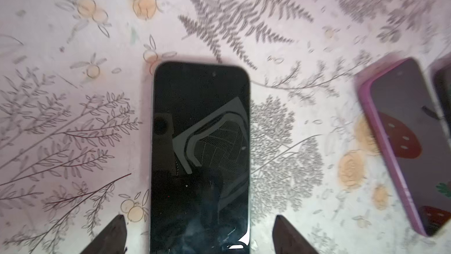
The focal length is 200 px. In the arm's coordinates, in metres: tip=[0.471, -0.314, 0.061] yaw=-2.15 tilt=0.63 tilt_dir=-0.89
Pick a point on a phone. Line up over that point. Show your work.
Phone: pixel (200, 158)
Going straight down, the gripper lands at: (191, 200)
Error right in the picture ≈ 0.005 m
Error up in the picture ≈ 0.025 m
Picture right, in the arm's axes = (cos(yaw), sin(yaw)) = (cos(-2.15), sin(-2.15)) = (-0.547, -0.837)
Picture up, in the arm's axes = (-sin(yaw), cos(yaw)) = (0.837, -0.547)
Move = error right × picture right + error up × picture up = 0.005 × (-0.547, -0.837) + 0.025 × (0.837, -0.547) = (0.018, -0.018) m
Target = tip + move = (0.471, -0.314) + (0.018, -0.018) = (0.489, -0.332) m
Distance to move = √(0.018² + (-0.018)²) = 0.025 m
Lined up before the move (within 0.02 m)? 0.025 ≥ 0.02, so no
